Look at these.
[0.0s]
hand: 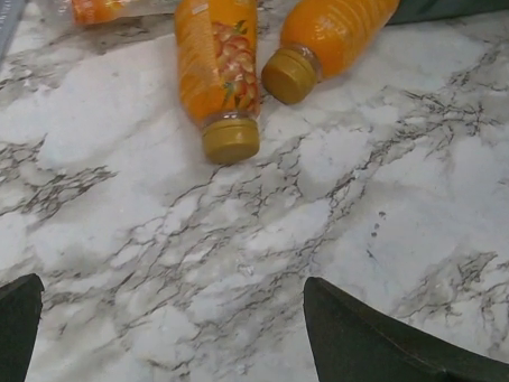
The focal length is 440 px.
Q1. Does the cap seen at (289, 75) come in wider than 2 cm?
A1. Yes

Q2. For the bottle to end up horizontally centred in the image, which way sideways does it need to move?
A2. Left

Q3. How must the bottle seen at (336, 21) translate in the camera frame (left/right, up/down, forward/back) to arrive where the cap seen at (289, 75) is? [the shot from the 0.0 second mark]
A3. Left by 3.3 cm, down by 3.7 cm and forward by 0.5 cm

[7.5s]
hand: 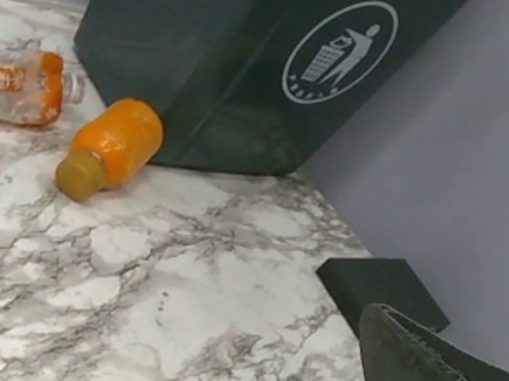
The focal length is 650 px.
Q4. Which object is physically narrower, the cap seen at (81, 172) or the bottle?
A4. The cap

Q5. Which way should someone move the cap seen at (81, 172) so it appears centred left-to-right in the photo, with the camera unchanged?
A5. Right

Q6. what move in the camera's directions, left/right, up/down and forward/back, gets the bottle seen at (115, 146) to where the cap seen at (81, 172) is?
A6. Left by 2.6 cm, down by 2.6 cm and back by 2.1 cm

